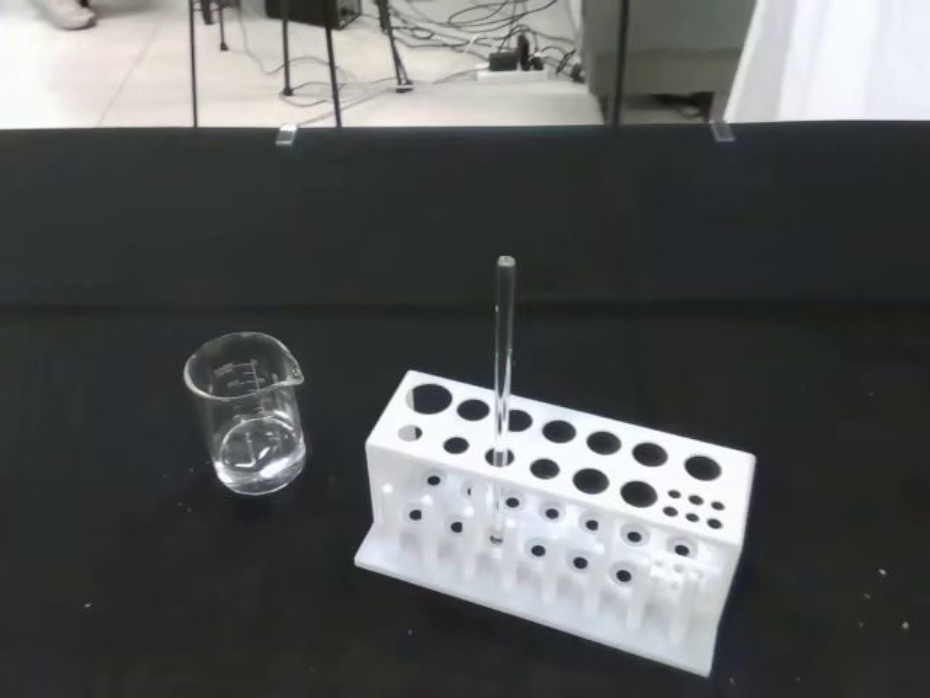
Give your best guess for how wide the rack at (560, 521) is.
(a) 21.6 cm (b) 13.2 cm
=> (b)
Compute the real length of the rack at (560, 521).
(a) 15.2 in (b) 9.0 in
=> (b)
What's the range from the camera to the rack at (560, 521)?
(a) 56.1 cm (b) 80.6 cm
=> (a)
